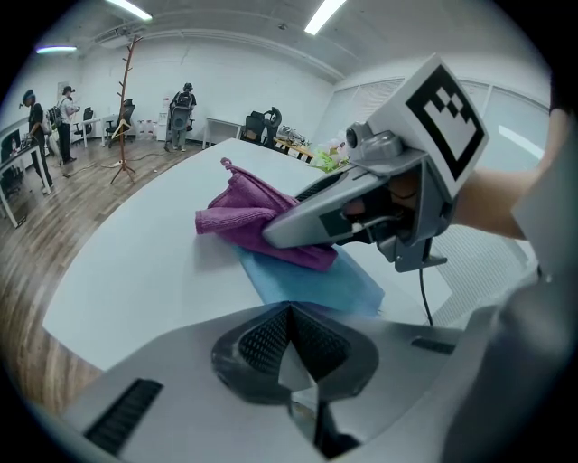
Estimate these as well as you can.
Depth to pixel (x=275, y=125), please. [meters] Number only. 0.903
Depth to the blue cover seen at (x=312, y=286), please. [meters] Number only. 0.138
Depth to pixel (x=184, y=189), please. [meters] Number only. 0.188
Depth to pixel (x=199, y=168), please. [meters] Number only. 0.259
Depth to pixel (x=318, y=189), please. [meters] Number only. 0.143
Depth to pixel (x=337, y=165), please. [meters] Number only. 0.256
